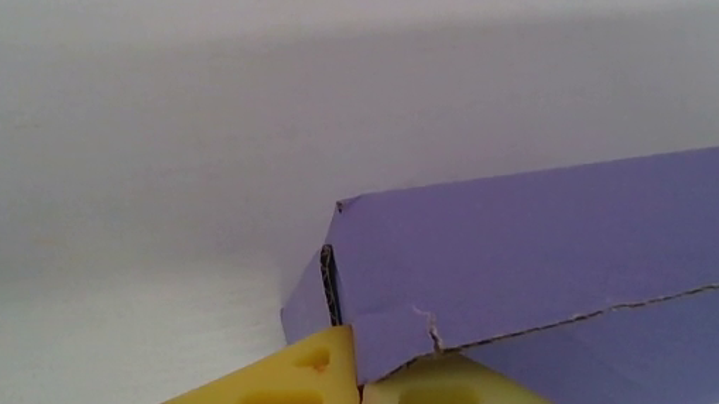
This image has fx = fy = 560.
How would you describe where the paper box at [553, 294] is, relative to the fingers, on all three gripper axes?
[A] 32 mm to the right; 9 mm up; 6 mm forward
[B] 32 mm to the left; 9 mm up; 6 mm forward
A
